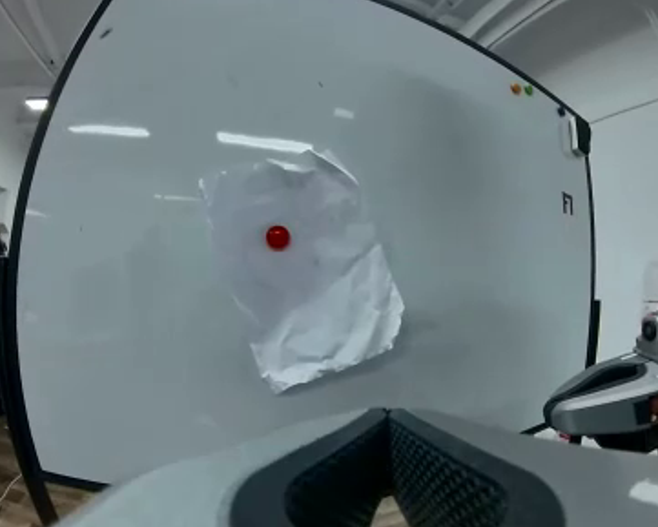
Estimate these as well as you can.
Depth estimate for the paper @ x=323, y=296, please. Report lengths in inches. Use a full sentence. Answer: The distance between the lens and the paper @ x=323, y=296 is 14.5 inches.
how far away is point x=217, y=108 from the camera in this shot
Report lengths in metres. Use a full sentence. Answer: The camera sees point x=217, y=108 at a depth of 0.368 metres.
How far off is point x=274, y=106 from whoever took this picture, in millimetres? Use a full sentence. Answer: Measured from the camera, point x=274, y=106 is 385 millimetres away.
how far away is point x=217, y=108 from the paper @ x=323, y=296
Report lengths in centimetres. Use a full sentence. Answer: A string stretched from the paper @ x=323, y=296 to point x=217, y=108 would measure 30.7 centimetres.
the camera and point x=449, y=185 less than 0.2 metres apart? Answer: Nope
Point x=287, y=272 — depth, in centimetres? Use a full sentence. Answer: From the viewpoint of this photo, point x=287, y=272 is 37.2 centimetres away.
